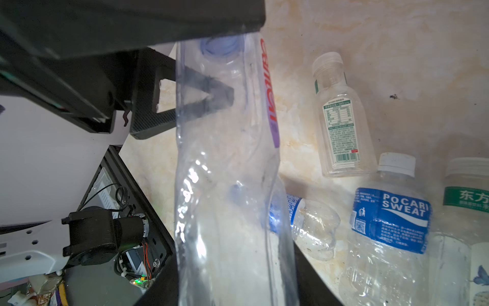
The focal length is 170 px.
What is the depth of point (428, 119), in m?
0.214
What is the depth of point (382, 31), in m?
0.256
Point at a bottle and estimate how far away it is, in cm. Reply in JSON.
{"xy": [347, 154], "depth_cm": 19.7}
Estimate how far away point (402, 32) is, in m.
0.244
